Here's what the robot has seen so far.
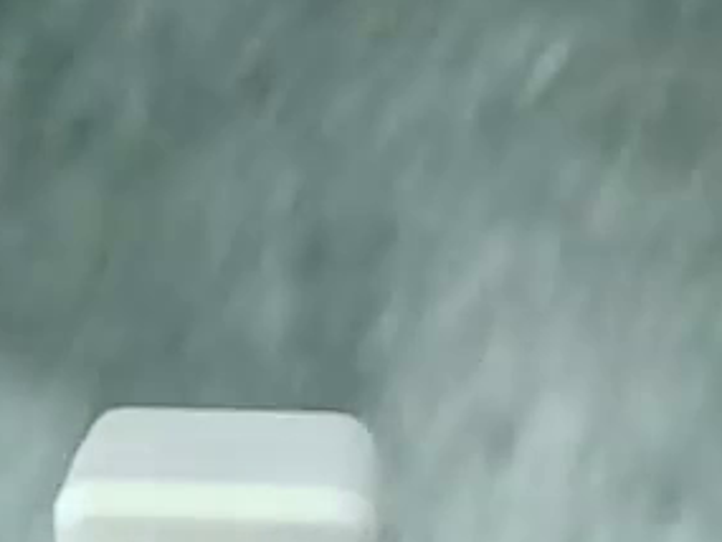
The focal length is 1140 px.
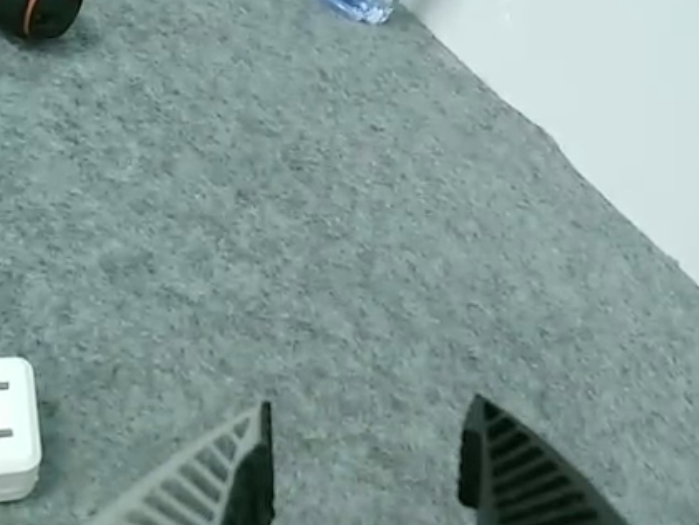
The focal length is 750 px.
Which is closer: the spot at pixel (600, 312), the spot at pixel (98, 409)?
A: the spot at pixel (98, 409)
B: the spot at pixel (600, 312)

A

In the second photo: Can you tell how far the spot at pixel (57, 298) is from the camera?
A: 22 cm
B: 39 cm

A

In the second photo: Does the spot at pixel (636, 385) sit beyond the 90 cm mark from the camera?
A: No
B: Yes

A

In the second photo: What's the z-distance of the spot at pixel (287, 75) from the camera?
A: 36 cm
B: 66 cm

A

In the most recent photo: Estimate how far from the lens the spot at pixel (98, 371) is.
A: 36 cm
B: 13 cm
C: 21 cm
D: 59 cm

C

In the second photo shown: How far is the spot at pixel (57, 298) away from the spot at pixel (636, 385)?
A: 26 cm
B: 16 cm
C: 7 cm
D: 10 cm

A

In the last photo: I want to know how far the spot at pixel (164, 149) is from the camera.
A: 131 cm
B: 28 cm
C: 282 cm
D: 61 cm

B

